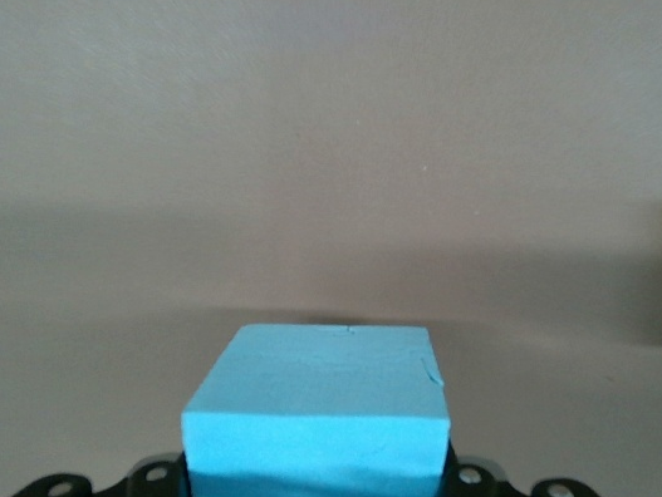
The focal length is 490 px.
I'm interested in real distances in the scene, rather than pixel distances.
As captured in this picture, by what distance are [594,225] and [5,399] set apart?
10.88 inches

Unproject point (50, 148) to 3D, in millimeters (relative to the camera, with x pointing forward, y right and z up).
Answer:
(210, -117, 42)

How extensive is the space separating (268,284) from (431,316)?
0.235ft

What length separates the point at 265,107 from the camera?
0.197m

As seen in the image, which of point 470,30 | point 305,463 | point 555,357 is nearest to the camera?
point 305,463

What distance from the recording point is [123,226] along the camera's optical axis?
0.213 m

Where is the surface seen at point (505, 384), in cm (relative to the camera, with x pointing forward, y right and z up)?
(20.9, 7.7, -6.0)

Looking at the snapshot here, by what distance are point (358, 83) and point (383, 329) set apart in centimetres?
9.6

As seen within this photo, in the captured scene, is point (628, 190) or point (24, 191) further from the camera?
point (24, 191)

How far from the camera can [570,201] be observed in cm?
19.1

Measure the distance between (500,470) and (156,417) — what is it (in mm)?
161

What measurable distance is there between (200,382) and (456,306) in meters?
0.120

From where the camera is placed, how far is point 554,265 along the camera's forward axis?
0.646 ft

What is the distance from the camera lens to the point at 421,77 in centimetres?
18.9

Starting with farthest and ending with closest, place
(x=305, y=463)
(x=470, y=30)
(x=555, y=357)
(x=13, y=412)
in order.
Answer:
(x=13, y=412) > (x=555, y=357) > (x=470, y=30) > (x=305, y=463)

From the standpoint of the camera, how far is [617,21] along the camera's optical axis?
177mm

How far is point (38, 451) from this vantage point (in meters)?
0.240

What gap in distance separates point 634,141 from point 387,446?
0.516 ft

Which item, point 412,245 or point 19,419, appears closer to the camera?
point 412,245

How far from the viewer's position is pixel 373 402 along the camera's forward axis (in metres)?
0.116

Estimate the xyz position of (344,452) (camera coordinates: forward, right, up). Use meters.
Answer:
(0.111, 0.003, -0.047)

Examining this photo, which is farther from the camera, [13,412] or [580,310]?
[13,412]

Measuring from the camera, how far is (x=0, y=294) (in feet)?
0.740
